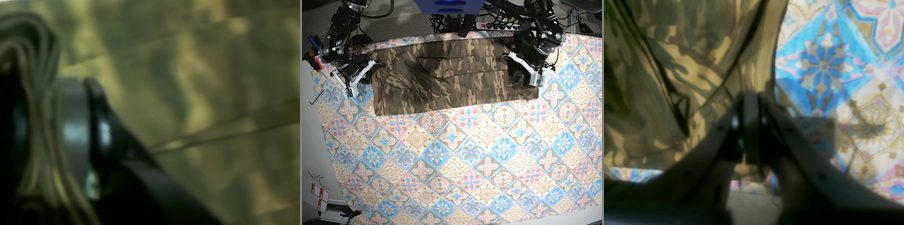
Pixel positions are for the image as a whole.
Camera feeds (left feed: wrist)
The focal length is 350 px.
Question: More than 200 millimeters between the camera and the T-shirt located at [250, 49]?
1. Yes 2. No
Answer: 1.

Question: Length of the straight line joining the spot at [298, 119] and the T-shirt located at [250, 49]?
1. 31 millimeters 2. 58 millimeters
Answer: 2.

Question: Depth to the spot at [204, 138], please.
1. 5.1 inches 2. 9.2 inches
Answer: 2.

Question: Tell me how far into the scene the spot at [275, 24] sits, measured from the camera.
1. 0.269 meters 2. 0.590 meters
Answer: 1.

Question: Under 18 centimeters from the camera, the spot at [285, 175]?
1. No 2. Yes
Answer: 1.

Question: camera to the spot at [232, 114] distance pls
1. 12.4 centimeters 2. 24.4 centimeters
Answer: 2.

